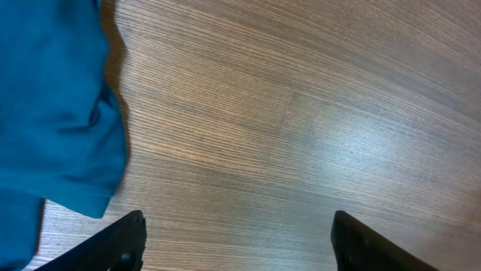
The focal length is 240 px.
From the fingertips, the distance to the navy fabric garment at (62, 140) comes to 16.3cm.
